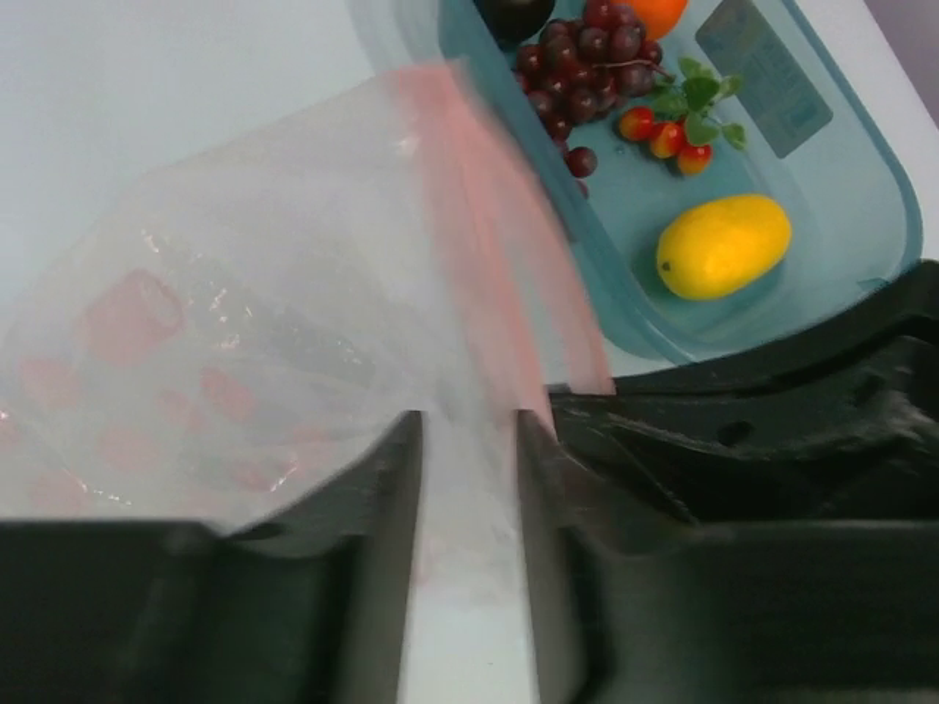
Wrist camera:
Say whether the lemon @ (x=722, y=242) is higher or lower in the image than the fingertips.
In the image, the lemon @ (x=722, y=242) appears higher than the fingertips.
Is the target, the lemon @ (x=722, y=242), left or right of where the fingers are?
Horizontally, the lemon @ (x=722, y=242) is offset from the gripper to the right.
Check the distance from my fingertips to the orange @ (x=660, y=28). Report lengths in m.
The separation between the fingertips and the orange @ (x=660, y=28) measures 0.416 metres.
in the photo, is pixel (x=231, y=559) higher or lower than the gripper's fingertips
In the photo, pixel (x=231, y=559) appears lower than the gripper's fingertips.
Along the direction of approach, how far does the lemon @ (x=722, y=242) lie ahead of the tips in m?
The fingertips would come level with the lemon @ (x=722, y=242) after a forward move of 0.203 metres.
